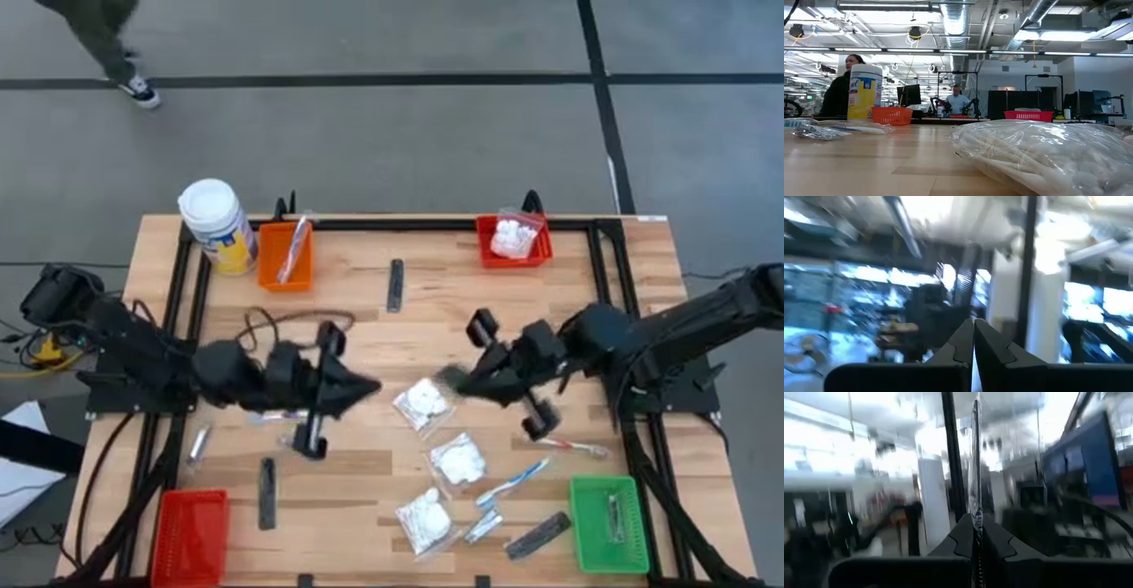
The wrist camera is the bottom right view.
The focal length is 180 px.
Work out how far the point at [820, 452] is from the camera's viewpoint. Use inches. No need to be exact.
I'd say 127 in.
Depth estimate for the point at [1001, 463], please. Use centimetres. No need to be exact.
Looks like 411 cm.
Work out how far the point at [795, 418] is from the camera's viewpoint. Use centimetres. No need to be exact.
That's 295 cm.
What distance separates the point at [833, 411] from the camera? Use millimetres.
That's 3024 mm.
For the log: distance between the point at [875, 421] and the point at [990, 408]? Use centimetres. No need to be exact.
Around 229 cm, point to point.
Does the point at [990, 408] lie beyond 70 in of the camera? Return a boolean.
true
